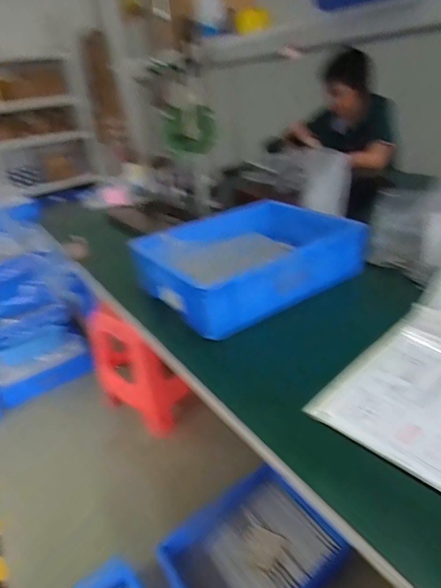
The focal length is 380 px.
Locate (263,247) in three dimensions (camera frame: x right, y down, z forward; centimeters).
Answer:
(9.5, -10.2, 84.7)

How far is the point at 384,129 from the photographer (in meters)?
1.465

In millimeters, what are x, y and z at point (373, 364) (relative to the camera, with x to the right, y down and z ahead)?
(223, 103, 558)

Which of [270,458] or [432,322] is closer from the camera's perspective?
[270,458]

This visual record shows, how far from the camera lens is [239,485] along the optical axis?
3.565 ft

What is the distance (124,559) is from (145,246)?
801mm

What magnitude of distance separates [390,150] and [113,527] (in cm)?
155.7

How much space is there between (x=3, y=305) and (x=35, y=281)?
179mm

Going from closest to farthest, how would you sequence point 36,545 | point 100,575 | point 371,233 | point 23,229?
point 371,233, point 100,575, point 36,545, point 23,229

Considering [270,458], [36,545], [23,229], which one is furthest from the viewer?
[23,229]

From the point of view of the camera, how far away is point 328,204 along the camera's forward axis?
101.5cm

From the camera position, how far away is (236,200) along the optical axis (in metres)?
1.325

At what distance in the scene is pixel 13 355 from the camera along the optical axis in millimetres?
1638

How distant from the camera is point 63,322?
1765 mm

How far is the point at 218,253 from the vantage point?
0.842m

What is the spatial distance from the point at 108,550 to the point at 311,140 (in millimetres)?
1661

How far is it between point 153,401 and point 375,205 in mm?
937

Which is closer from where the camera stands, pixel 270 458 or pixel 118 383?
pixel 270 458

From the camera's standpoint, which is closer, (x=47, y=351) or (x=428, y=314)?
(x=428, y=314)

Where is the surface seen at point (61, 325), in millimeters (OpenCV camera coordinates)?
(-728, 146, 1749)

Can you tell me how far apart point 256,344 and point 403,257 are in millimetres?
397

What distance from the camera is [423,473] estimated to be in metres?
0.399

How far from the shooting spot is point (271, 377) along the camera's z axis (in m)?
0.636
